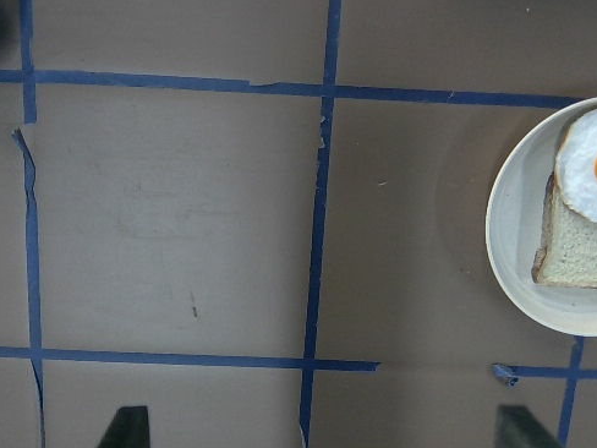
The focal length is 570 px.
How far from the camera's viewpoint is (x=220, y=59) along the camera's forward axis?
45.4 centimetres

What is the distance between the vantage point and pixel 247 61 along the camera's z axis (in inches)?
17.93

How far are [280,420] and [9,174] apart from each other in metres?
0.32

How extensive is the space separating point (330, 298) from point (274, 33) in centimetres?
22.9

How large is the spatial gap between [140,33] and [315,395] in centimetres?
34.9

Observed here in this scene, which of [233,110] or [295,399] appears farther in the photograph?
[295,399]

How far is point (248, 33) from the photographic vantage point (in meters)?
0.45

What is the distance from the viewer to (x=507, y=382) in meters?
0.53

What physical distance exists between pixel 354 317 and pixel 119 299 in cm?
20.8

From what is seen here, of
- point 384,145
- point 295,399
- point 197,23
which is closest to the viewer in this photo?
point 197,23

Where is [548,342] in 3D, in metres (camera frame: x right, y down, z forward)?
(0.226, 0.107, 0.522)

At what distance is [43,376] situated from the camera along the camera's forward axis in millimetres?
503

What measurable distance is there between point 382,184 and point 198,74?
0.18 metres

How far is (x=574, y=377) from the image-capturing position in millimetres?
532

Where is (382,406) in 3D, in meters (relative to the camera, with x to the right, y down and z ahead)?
(0.077, 0.168, 0.528)

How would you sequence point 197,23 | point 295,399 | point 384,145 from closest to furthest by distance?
point 197,23 → point 384,145 → point 295,399

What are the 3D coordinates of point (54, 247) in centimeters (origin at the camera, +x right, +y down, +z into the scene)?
(-21.0, 2.1, 47.9)

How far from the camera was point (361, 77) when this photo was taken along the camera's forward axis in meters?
0.46

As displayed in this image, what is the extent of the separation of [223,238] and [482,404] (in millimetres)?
285

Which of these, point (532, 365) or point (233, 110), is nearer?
point (233, 110)

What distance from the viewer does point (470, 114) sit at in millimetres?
474

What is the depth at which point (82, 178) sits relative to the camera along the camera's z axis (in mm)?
468

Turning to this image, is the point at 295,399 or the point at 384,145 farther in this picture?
the point at 295,399
